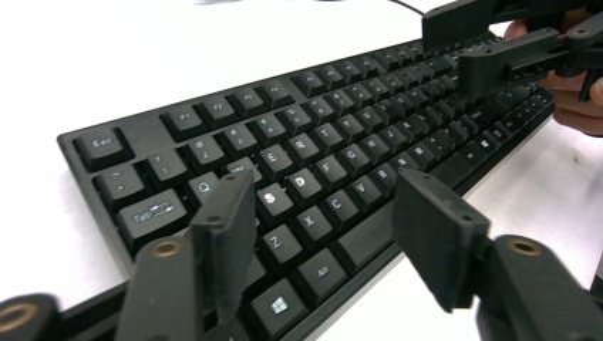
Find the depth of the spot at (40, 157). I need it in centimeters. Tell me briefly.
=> 14.3 cm or so.
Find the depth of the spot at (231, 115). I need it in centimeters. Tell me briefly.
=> 16.3 cm or so.
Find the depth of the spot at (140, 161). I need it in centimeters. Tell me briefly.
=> 13.7 cm or so.
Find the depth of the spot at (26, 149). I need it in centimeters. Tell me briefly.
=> 14.3 cm or so.
